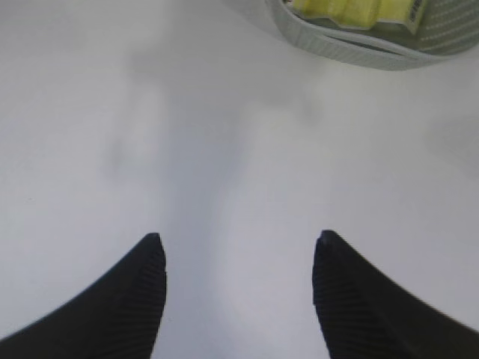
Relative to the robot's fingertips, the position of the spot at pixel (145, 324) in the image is lower.
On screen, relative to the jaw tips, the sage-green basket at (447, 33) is higher.
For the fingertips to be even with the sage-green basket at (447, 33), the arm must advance 9 inches.
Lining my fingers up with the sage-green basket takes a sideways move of 7 inches to the right.
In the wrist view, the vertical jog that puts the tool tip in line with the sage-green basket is 2 inches up.
